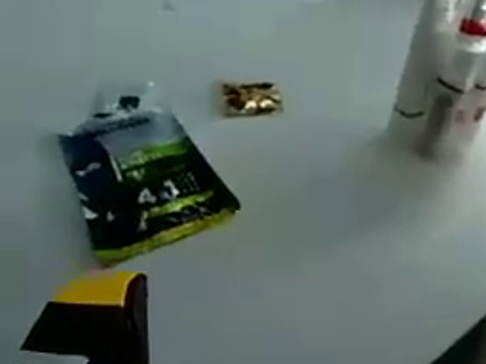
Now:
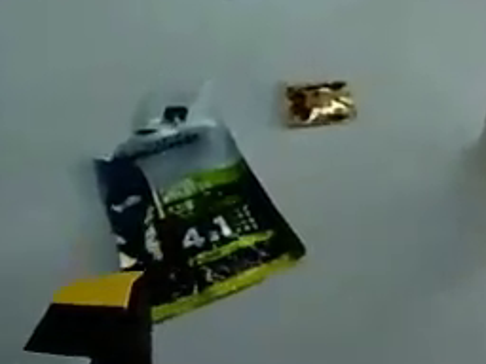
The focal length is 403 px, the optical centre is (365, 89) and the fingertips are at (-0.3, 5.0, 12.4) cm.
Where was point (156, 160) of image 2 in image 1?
[113, 136]
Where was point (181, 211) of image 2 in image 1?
[136, 175]
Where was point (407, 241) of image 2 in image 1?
[325, 204]
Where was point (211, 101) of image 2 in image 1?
[157, 94]
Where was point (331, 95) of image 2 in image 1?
[261, 93]
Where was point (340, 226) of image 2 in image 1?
[270, 190]
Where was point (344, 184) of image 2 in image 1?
[273, 160]
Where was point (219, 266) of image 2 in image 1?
[168, 218]
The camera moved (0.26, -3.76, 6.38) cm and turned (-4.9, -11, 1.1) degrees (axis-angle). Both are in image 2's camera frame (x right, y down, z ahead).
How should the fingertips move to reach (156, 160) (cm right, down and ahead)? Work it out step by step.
In image 1: (113, 136)
Lens distortion: large, but it has little effect on this depth
Corrected for the turn = (113, 136) rotated by (4.9, 11, -1.1) degrees = (212, 102)
Shift in y = 102 - 160 = -58 px
Pixels from centre = 102 - 89 = 13 px
Depth = (focal length * move down - pixels from centre * move ahead) / shift = (403 * (-3.76) - 13 * 6.38) / (-58) = (-1515.28 - 82.94) / (-58) = -1598.22 / (-58) = 27.6 cm
Right of the camera: about -16.0 cm
Down from the camera: about 5.5 cm
From the fingertips = (right, down, depth) - fingertips = (-16.0, 5.5, 27.6) - (-0.3, 5.0, 12.4) = (-15.7, 0.5, 15.2) cm
Between the fingers? no
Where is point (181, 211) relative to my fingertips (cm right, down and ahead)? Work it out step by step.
In image 1: (136, 175)
Lens distortion: large, but it has little effect on this depth
Corrected for the turn = (136, 175) rotated by (4.9, 11, -1.1) degrees = (233, 137)
Shift in y = 137 - 211 = -74 px
Pixels from centre = 137 - 89 = 48 px
Depth = (focal length * move down - pixels from centre * move ahead) / shift = (403 * (-3.76) - 48 * 6.38) / (-74) = (-1515.28 - 306.24) / (-74) = -1821.52 / (-74) = 24.6 cm
Right of the camera: about -12.6 cm
Down from the camera: about 8.4 cm
From the fingertips = (right, down, depth) - fingertips = (-12.6, 8.4, 24.6) - (-0.3, 5.0, 12.4) = (-12.3, 3.4, 12.2) cm
Between the fingers? no
